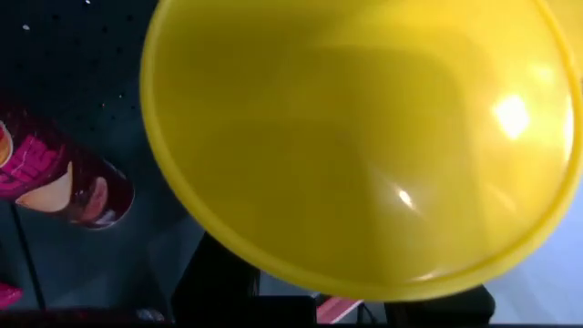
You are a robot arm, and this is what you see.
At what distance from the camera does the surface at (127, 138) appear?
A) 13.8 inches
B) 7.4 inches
A)
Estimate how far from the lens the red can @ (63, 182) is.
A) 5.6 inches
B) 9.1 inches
B)
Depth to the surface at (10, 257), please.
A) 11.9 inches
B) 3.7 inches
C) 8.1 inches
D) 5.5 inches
A)
